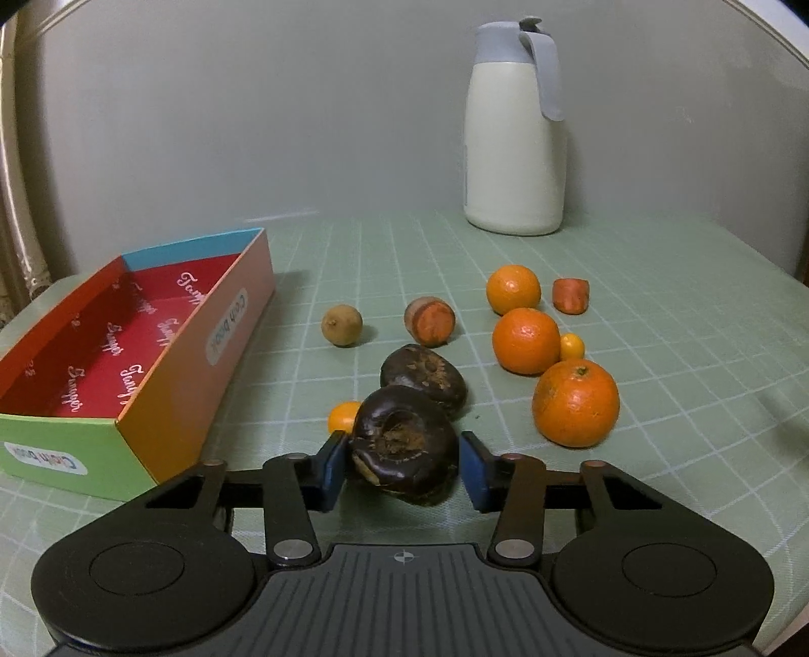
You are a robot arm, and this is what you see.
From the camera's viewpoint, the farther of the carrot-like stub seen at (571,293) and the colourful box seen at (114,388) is the carrot-like stub.
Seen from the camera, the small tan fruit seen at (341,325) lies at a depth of 23 cm.
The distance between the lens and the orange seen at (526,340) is 20 cm.
